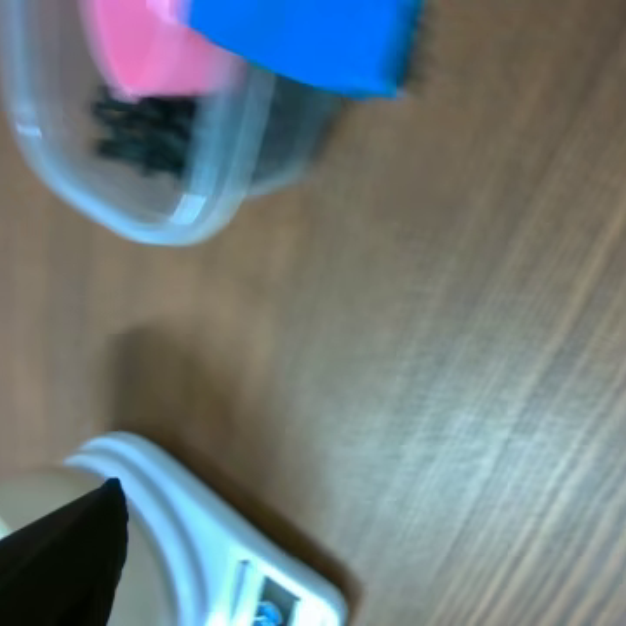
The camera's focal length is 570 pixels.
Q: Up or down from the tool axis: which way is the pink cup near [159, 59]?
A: Up.
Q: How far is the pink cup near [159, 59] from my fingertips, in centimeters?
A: 17.1 cm.
